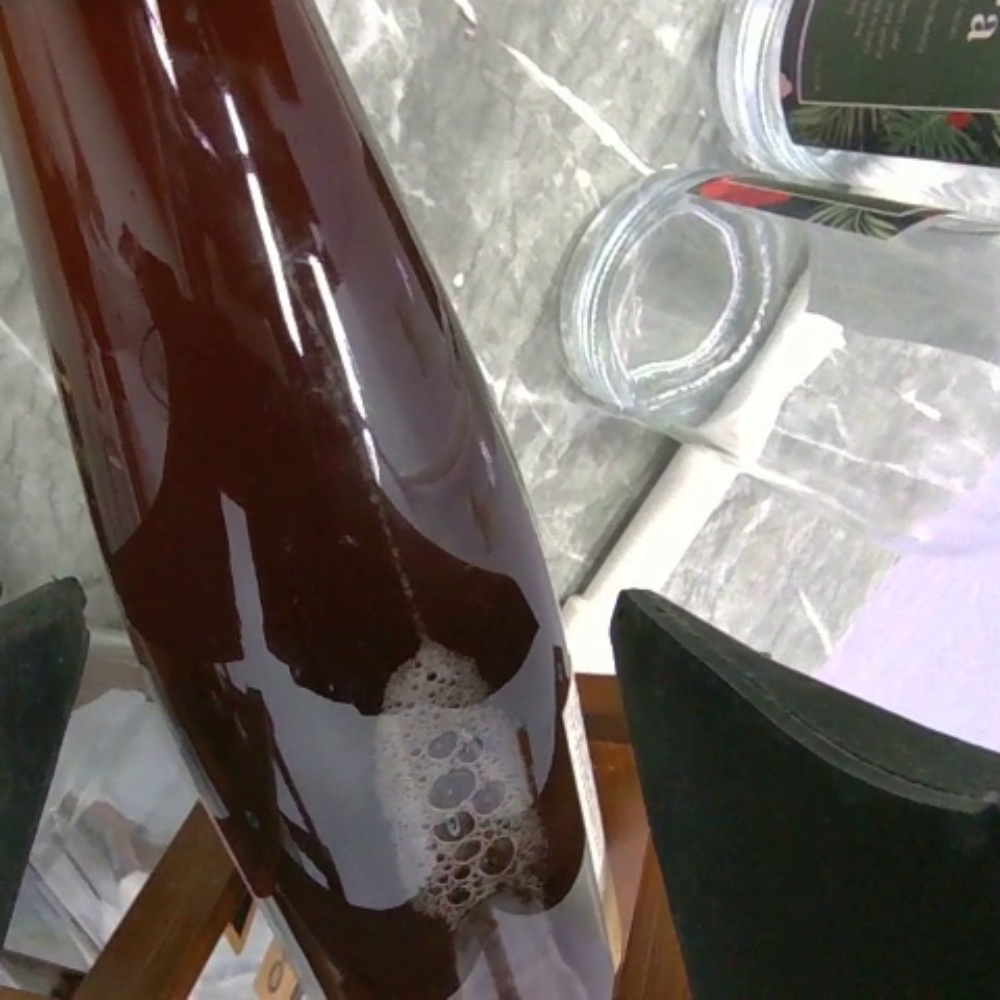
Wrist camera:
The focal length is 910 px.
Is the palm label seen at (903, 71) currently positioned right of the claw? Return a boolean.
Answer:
True
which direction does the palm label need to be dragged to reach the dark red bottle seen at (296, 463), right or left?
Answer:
Left.
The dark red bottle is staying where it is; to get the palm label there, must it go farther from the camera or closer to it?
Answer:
Closer.
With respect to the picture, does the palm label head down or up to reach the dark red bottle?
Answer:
Down.
